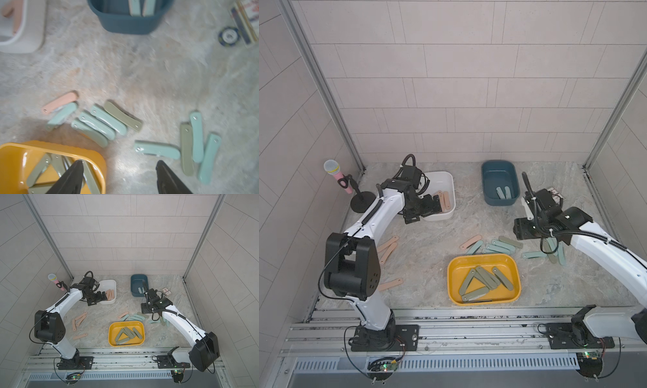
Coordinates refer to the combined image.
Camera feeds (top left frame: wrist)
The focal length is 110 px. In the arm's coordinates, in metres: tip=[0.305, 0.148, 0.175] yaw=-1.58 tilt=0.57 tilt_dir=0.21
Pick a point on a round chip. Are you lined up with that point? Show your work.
Round chip: at (228, 36)
Where the gripper would land: (129, 131)
Error right in the picture ≈ 0.212 m
Error up in the picture ≈ 0.197 m
Picture right, in the arm's axes = (cos(yaw), sin(yaw)) = (cos(-1.58), sin(-1.58)) = (-0.009, -1.000)
Picture up, in the arm's axes = (-sin(yaw), cos(yaw)) = (1.000, -0.009)
Move = error right · picture right + error up · picture up = 0.212 · (-0.009, -1.000) + 0.197 · (1.000, -0.009) = (0.195, -0.214) m
New position = tip + move = (0.305, 0.148) + (0.195, -0.214) = (0.500, -0.066) m
Distance to move = √(0.195² + (-0.214)²) = 0.290 m
Lined up (within 0.02 m)? 0.290 ≥ 0.02, so no
